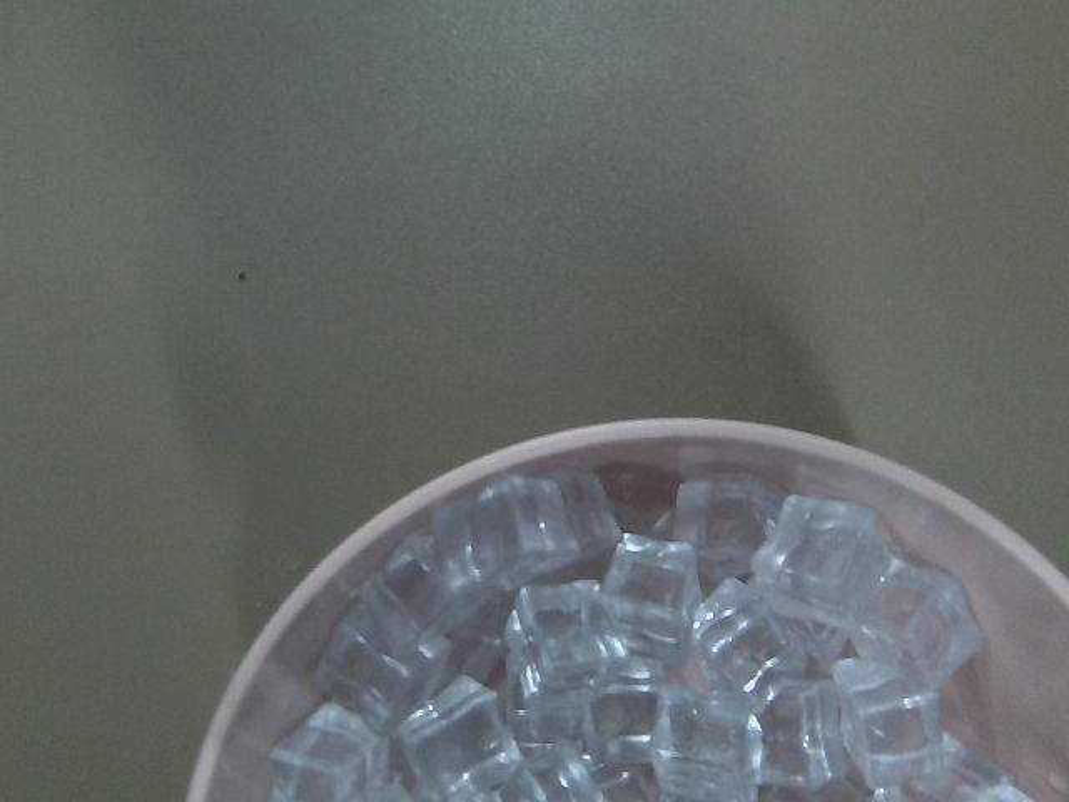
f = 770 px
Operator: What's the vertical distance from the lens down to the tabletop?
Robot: about 24.5 cm
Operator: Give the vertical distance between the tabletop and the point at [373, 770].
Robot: about 6.5 cm
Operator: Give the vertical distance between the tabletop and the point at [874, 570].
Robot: about 6.5 cm
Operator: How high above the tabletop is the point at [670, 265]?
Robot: about 0.0 cm
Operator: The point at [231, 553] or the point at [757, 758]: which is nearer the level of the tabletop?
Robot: the point at [231, 553]
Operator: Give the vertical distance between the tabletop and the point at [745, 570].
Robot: about 5.5 cm
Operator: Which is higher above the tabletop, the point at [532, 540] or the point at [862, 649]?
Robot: the point at [532, 540]
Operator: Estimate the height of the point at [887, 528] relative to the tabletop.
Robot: about 6.9 cm
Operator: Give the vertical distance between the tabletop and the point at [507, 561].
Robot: about 7.3 cm
